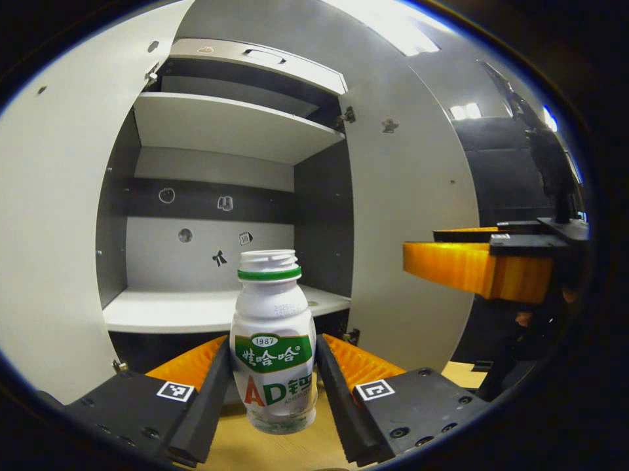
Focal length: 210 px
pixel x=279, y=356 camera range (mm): 101
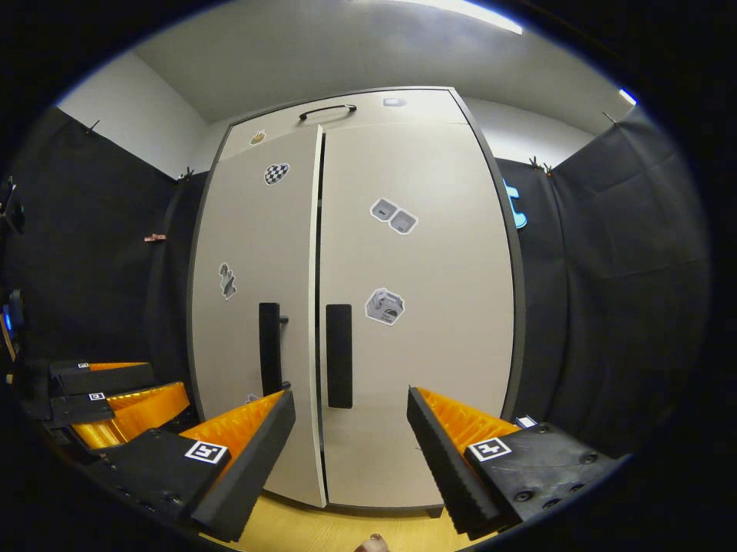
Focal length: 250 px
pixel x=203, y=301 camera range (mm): 324
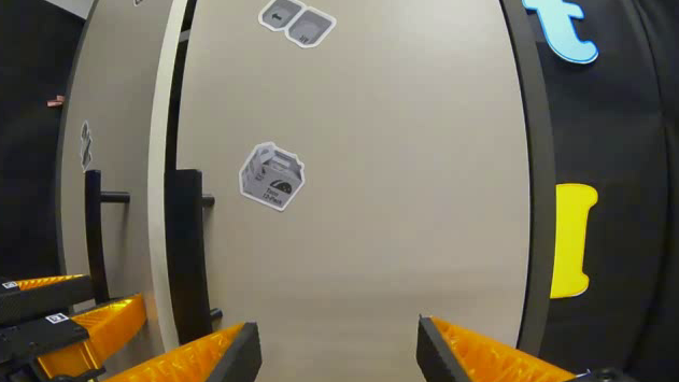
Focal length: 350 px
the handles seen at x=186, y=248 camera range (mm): 190
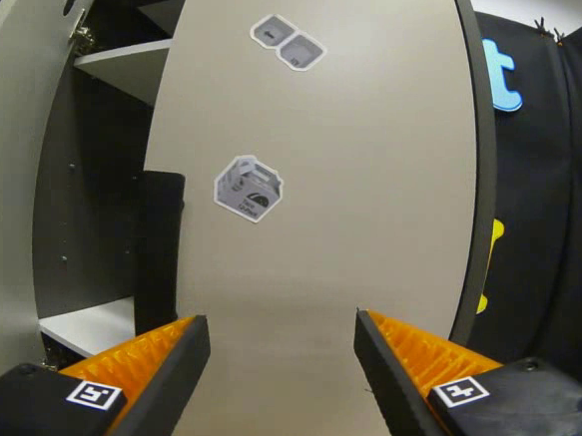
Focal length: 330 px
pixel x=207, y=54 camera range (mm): 200
